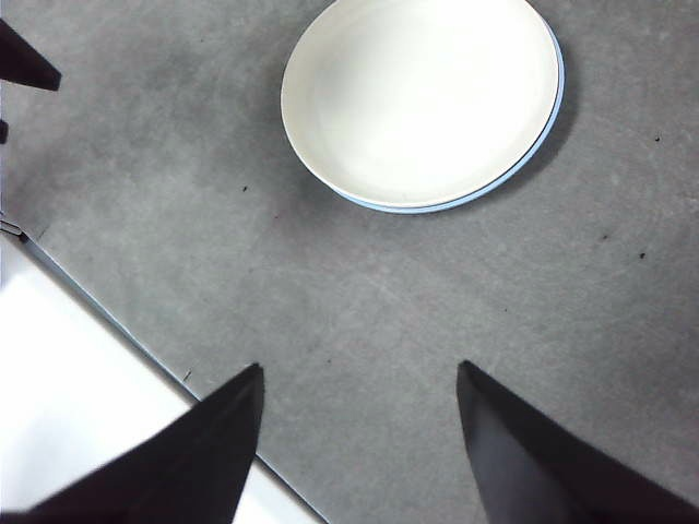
[request] Is the separation between the white plate seen at <422, 99> and the tool tip below 20 cm? Yes or no?
[reply] no
[request] The blue plate seen at <546, 129> — how far ahead of the fingertips along the approach axis? Use centimeters.
[reply] approximately 23.4 cm
[request] What lateral offset do the fingertips have to make up to be aligned with the blue plate seen at <546, 129>? Use centimeters.
[reply] 12.5 cm to the right
